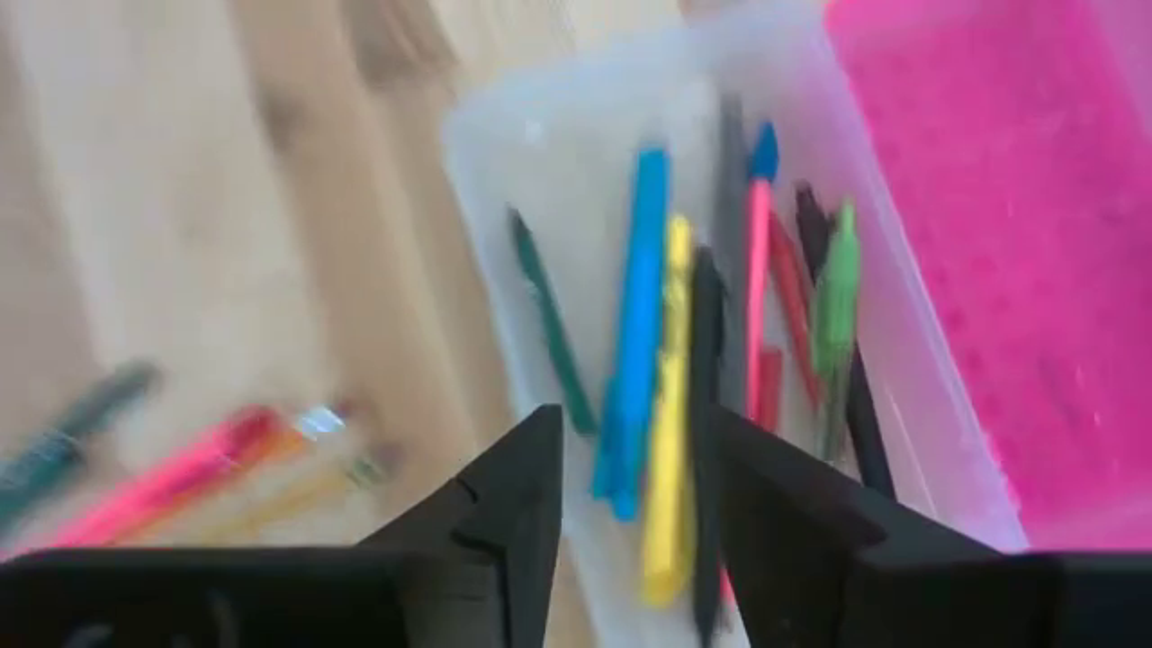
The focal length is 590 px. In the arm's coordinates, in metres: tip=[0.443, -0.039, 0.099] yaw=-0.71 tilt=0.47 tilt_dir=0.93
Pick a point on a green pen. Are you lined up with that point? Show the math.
Green pen: pixel (578, 404)
Going straight down, the gripper lands at: (616, 409)
Gap right in the picture ≈ -0.013 m
Gap up in the picture ≈ 0.002 m
Picture right, in the arm's axes = (cos(yaw), sin(yaw)) = (cos(-0.71), sin(-0.71)) = (0.758, -0.652)
Picture up, in the arm's axes = (-sin(yaw), cos(yaw)) = (0.652, 0.758)
Move = gap right × picture right + gap up × picture up = -0.013 × (0.758, -0.652) + 0.002 × (0.652, 0.758) = (-0.009, 0.010) m
Target = tip + move = (0.443, -0.039) + (-0.009, 0.010) = (0.434, -0.029) m
Length of the move = √((-0.009)² + 0.010²) = 0.013 m
Lined up (within 0.02 m)? 0.013 < 0.02, so yes
